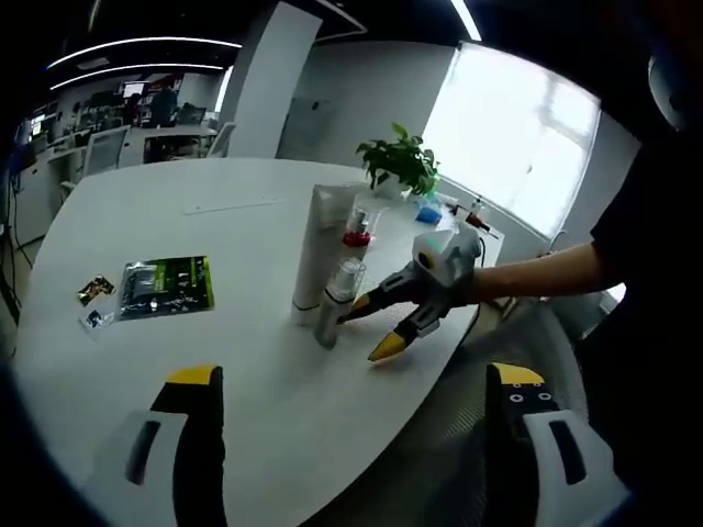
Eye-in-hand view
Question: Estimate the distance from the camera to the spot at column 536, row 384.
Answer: Roughly 0.07 meters

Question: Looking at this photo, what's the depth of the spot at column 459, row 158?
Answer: Roughly 2.18 meters

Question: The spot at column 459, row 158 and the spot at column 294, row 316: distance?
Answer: Roughly 2.55 meters

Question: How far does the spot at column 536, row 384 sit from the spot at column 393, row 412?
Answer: Roughly 0.20 meters

